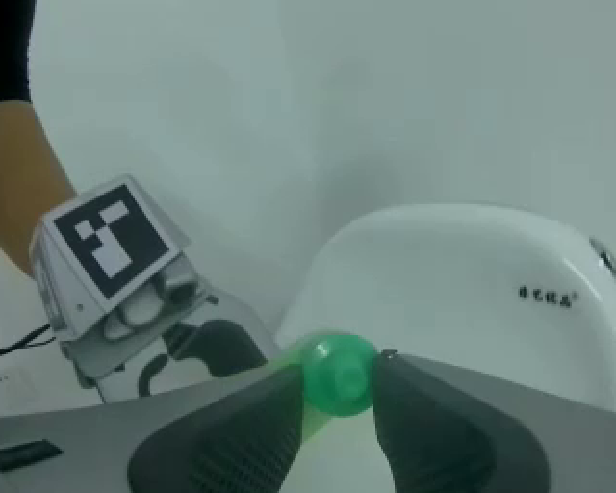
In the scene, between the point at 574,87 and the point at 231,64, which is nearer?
the point at 574,87

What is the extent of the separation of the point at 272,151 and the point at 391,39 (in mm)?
450

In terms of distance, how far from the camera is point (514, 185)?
48.0 centimetres

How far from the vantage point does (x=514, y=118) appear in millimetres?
433

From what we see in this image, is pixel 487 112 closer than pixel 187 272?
No

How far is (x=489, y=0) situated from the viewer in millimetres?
368

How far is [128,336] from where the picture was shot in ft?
0.826

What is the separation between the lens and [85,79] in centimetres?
57.6

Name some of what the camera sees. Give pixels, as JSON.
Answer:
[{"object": "green cap", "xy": [339, 374]}]

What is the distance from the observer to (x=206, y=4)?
2.339 ft

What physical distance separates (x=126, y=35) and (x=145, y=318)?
2.614ft

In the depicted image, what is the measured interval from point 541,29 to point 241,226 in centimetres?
84.2

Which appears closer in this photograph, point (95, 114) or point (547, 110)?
point (547, 110)

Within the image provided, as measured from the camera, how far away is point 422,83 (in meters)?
0.535

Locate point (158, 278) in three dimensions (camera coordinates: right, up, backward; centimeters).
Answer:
(-13.6, -3.1, -25.7)

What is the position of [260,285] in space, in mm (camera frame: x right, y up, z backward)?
(-137, -115, -851)

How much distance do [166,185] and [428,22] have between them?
731 mm

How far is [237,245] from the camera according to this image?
0.822 metres
